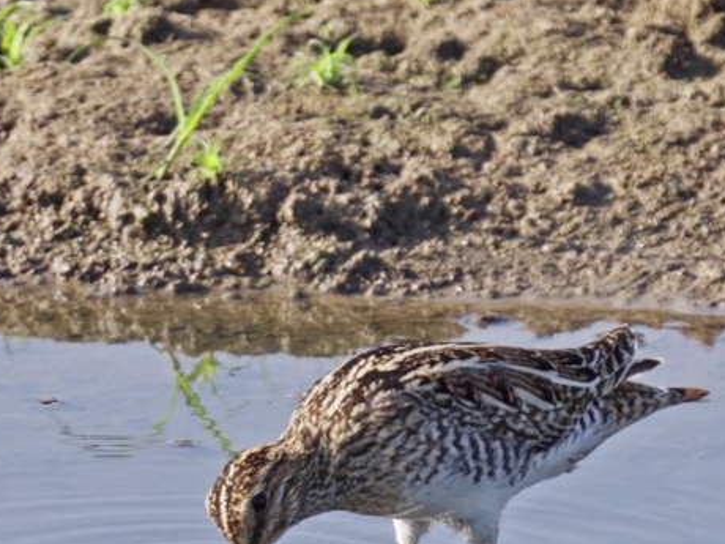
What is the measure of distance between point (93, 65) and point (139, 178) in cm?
93

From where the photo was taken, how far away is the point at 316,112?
1096 centimetres

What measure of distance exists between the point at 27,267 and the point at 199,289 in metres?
0.66

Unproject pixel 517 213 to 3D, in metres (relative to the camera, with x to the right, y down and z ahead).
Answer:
(0.57, -0.21, 10.62)

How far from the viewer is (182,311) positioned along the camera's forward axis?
10.1m

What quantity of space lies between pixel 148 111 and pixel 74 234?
689mm

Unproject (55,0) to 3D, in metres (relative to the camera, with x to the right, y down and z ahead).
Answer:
(-1.25, -1.11, 11.79)

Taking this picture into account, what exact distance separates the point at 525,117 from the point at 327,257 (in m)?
1.09

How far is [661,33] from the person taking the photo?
444 inches

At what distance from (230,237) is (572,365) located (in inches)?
106

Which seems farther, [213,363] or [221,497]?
[213,363]

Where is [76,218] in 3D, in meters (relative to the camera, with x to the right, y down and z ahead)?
(-1.05, -0.20, 10.58)

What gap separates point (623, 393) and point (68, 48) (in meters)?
4.08

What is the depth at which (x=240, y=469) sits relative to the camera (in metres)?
7.43

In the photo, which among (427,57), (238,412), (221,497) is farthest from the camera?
(427,57)

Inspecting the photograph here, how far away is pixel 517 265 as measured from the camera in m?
10.4

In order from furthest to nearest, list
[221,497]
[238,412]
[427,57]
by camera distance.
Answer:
[427,57]
[238,412]
[221,497]

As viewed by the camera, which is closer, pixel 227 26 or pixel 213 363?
pixel 213 363

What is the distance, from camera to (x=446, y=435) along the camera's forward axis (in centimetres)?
768

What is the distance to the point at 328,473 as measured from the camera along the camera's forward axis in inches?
303

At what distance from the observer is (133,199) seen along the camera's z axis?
34.5 ft

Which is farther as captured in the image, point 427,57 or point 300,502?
point 427,57

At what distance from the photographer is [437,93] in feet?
36.6
